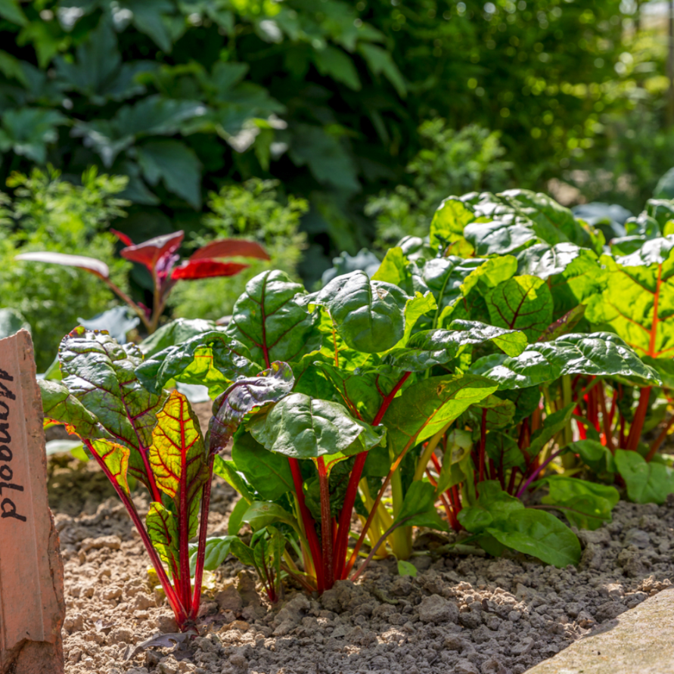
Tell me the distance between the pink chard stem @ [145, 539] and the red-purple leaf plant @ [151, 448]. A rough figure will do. 3 inches.
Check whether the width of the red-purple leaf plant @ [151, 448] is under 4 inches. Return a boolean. False
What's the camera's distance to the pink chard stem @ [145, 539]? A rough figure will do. 33 inches.
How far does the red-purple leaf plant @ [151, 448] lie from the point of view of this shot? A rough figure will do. 33 inches.
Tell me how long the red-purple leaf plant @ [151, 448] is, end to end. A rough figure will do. 9 inches.
